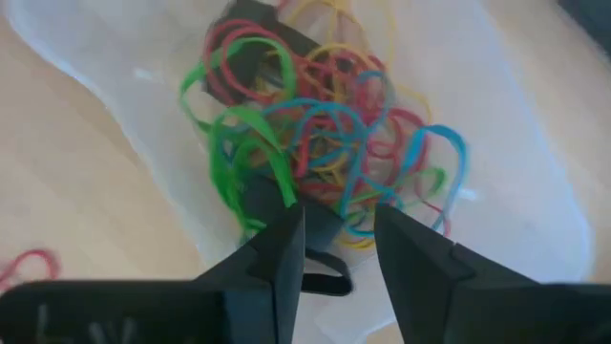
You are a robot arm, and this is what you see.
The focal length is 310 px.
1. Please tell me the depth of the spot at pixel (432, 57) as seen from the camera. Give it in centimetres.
18.0
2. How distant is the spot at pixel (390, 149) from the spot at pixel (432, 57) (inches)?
2.3
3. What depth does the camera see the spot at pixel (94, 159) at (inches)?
7.2
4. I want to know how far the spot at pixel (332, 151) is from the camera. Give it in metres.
0.161
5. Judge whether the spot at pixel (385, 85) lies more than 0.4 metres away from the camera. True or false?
False.
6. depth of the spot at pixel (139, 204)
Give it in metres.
0.187
